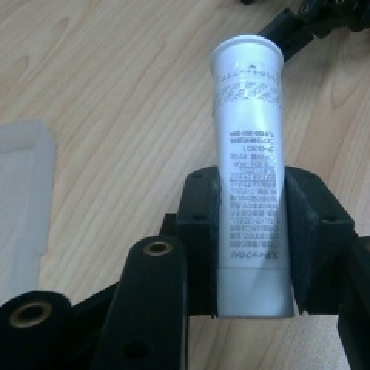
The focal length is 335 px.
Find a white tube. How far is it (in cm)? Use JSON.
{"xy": [247, 176], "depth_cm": 9.6}
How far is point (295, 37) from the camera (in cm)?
18.1
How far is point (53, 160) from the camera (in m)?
0.191
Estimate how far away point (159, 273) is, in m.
0.065
